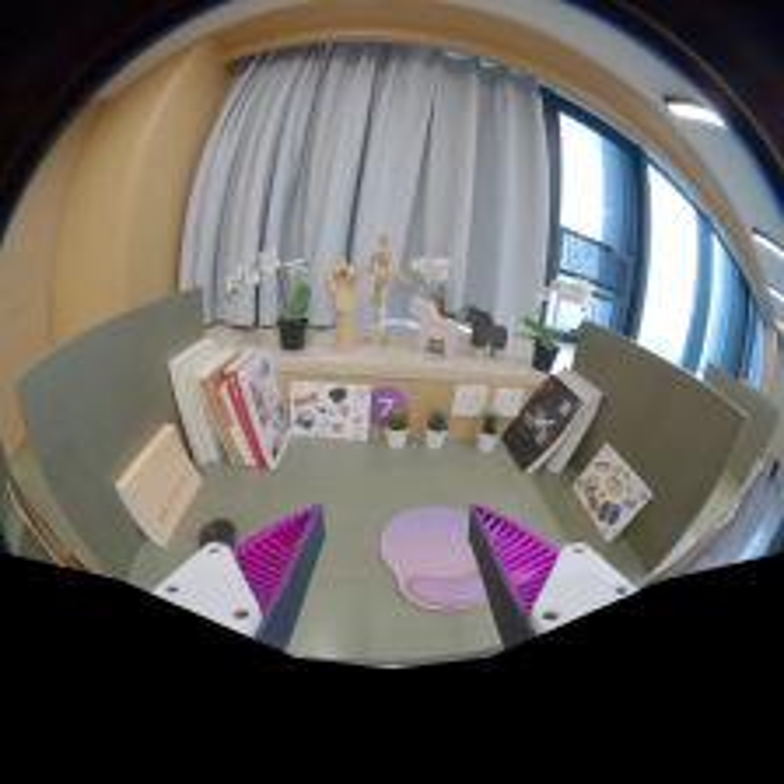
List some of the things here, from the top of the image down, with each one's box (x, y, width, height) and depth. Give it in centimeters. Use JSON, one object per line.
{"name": "wooden mannequin figure", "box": [368, 231, 42, 109], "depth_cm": 82.5}
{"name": "white orchid plant", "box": [224, 248, 88, 74], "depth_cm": 64.7}
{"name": "white orchid plant", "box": [410, 256, 52, 62], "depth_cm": 82.9}
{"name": "wooden mannequin figure", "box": [326, 259, 38, 95], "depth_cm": 73.0}
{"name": "white orchid plant", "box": [522, 276, 73, 74], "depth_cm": 70.6}
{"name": "white horse figurine", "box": [410, 298, 48, 59], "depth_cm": 82.3}
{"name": "black horse figurine", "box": [466, 304, 42, 46], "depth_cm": 83.5}
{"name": "small potted plant", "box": [522, 318, 38, 53], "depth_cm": 81.1}
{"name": "beige book", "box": [196, 346, 49, 120], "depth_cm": 57.4}
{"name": "red and white book", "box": [224, 350, 46, 119], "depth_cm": 64.5}
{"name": "red and white book", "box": [234, 350, 56, 119], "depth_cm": 63.9}
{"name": "black book", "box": [504, 374, 80, 98], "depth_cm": 74.5}
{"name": "colorful sticker card", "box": [290, 382, 81, 59], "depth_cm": 79.5}
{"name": "small potted plant", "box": [427, 410, 21, 38], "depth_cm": 79.6}
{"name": "small potted plant", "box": [385, 410, 25, 38], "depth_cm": 79.2}
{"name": "small potted plant", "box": [476, 410, 24, 42], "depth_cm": 80.8}
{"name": "beige book", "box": [116, 424, 87, 122], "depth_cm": 45.4}
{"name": "colorful sticker card", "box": [574, 444, 77, 95], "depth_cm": 56.7}
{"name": "purple mouse pad", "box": [382, 508, 104, 101], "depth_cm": 47.9}
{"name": "black computer mouse", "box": [200, 518, 34, 28], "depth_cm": 44.7}

